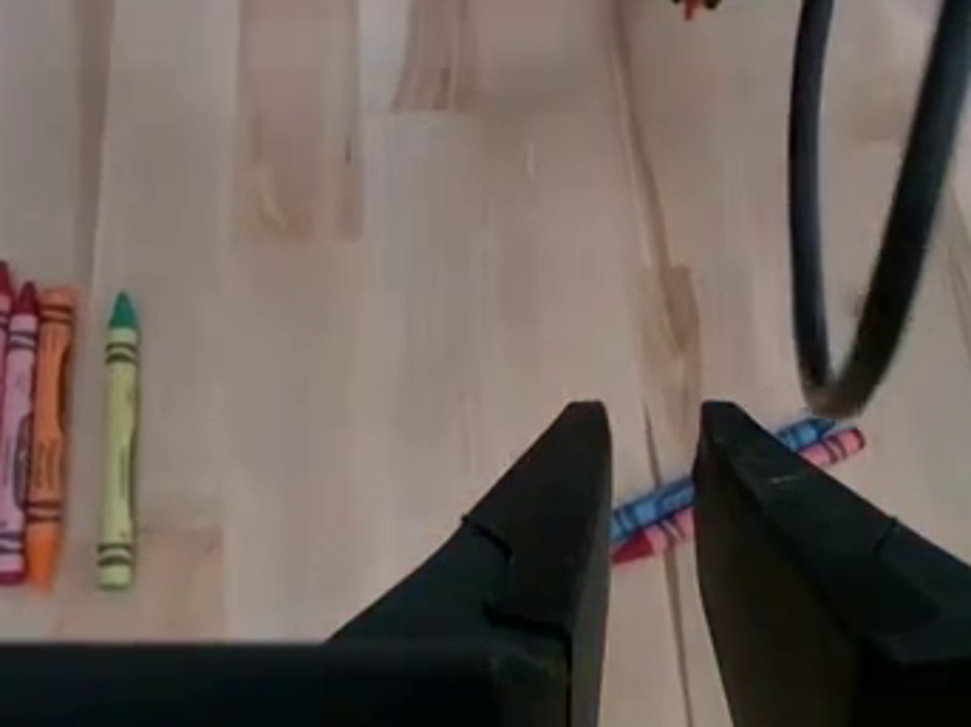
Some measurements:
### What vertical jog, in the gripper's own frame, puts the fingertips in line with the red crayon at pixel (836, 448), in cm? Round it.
It's 10cm down.

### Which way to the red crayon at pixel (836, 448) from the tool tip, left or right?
It's right for the red crayon at pixel (836, 448).

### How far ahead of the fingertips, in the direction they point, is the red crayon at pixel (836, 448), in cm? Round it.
About 17cm along the axis.

